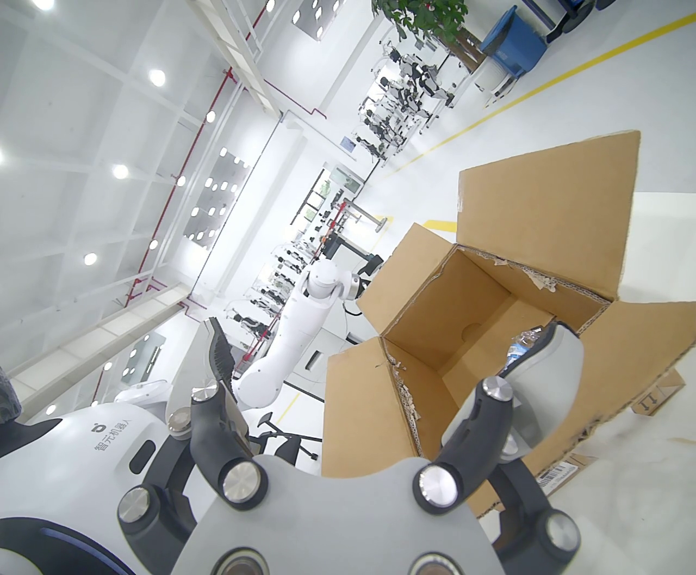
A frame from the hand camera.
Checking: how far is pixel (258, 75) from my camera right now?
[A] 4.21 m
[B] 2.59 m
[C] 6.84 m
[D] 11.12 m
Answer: A
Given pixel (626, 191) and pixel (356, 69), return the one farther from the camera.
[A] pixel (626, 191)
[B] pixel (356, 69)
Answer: B
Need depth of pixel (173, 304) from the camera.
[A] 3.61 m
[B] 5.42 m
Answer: B
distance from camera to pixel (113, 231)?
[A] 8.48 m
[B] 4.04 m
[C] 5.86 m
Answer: B
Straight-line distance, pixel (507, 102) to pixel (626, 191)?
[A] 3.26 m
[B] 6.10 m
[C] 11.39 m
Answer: A
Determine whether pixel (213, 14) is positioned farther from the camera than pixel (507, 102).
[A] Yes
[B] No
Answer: A
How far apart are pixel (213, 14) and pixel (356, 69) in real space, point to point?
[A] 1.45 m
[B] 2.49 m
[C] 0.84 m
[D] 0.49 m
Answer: B
